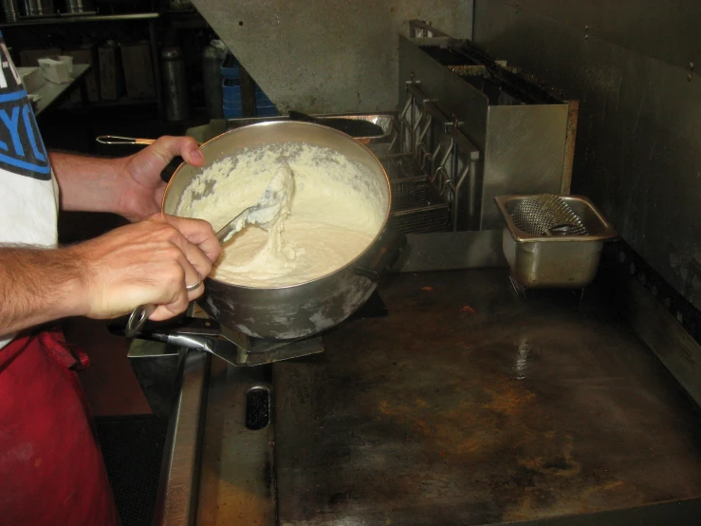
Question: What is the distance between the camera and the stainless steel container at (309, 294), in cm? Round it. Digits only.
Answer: 96

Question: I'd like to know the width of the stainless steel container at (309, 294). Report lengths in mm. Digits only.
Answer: 279

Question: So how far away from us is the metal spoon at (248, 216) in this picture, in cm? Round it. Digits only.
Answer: 111

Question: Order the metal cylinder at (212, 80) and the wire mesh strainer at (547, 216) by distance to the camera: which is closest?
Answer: wire mesh strainer

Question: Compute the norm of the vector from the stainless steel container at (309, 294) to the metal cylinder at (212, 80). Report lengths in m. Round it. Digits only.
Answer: 3.06

